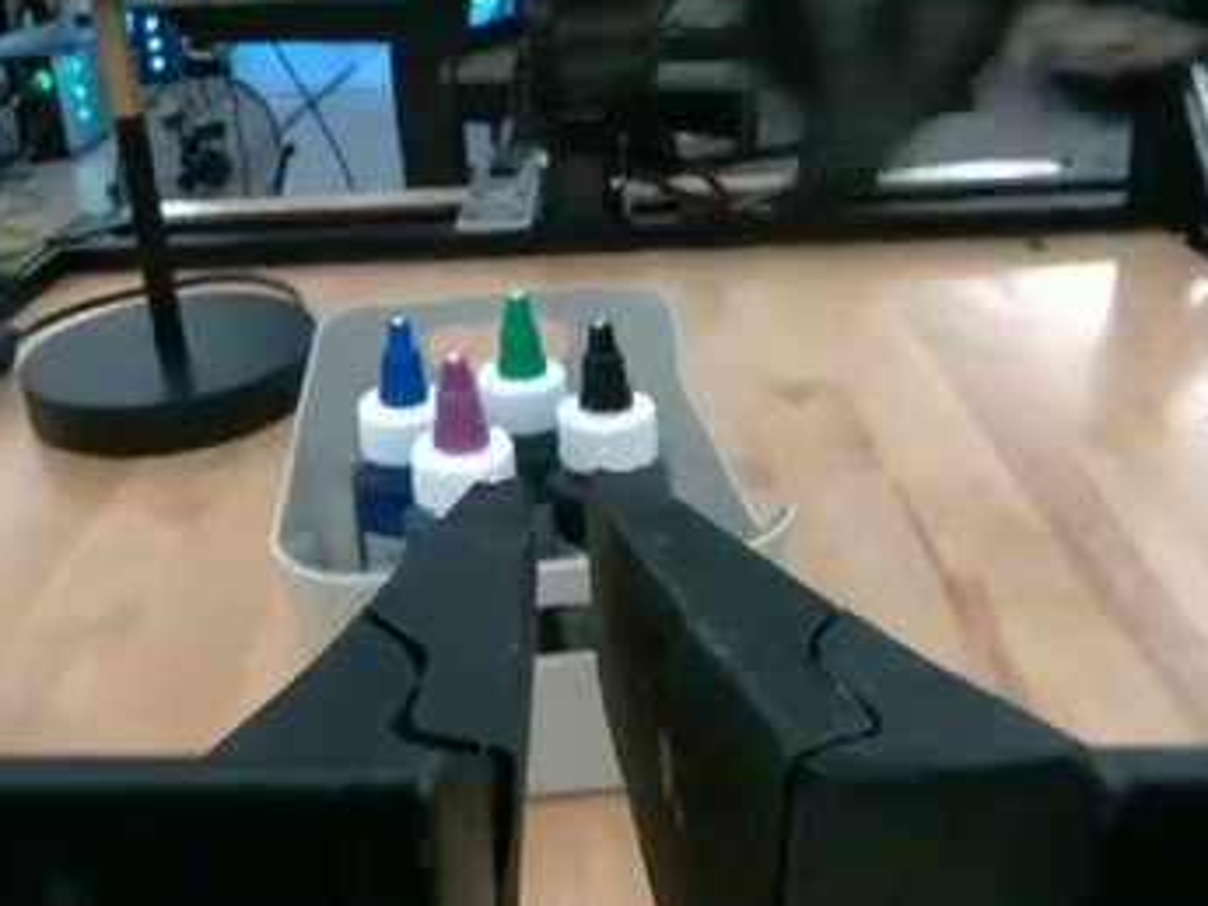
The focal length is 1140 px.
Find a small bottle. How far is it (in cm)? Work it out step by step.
Pixel: (470, 453)
Edge pixels: (421, 439), (509, 439)
Apparent size = 509 - 421 = 88 px
True size ~ 2.3 cm
Distance from the camera = focal length * true size / apparent size = 1140 * 2.3 / 88 = 29.8 cm
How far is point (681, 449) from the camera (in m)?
0.396
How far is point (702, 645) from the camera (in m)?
0.072
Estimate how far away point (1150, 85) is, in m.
0.318
